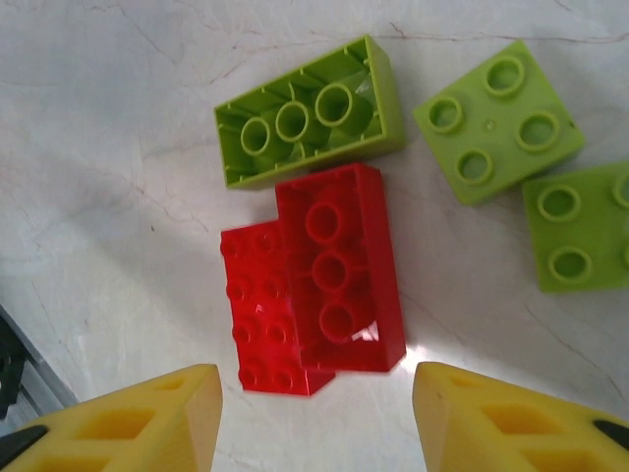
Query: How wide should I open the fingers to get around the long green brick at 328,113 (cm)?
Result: 3.3 cm.
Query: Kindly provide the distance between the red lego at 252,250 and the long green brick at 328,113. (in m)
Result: 0.055 m.
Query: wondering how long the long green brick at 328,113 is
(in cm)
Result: 6.5 cm.
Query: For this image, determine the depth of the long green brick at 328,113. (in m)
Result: 0.124 m.
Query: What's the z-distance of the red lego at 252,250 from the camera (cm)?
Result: 14.2 cm.
